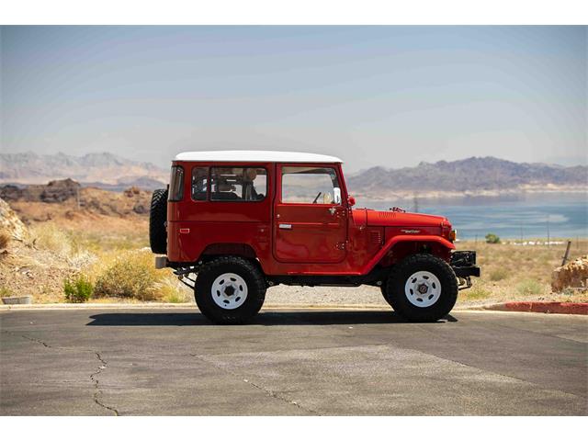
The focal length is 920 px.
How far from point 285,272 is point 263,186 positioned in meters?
1.42

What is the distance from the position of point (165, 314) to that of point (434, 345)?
5425mm

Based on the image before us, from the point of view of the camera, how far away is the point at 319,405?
912 cm

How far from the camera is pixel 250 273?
14.6 meters

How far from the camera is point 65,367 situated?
11227 millimetres

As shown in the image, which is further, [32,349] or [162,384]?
[32,349]

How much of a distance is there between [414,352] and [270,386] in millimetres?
2862

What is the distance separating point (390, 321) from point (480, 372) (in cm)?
448

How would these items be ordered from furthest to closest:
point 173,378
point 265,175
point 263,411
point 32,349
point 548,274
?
point 548,274 → point 265,175 → point 32,349 → point 173,378 → point 263,411

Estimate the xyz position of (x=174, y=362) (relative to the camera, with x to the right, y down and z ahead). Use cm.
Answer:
(-149, 176, 1145)

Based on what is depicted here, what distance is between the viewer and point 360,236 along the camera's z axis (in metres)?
14.9

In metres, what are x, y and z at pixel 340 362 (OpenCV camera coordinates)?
(0.58, 1.76, 11.45)

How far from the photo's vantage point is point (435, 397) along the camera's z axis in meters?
9.52

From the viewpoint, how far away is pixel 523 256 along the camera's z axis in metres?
55.4

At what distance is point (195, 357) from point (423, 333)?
384cm

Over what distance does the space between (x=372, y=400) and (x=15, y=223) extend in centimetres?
1650

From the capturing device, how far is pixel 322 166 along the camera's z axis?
14.9 m

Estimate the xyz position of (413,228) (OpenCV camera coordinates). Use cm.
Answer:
(195, 13, 1502)

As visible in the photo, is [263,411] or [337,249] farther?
[337,249]

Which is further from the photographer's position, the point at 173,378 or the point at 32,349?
the point at 32,349

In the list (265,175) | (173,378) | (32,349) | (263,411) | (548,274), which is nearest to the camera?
(263,411)

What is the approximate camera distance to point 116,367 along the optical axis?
11.1 meters

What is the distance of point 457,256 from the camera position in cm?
1556
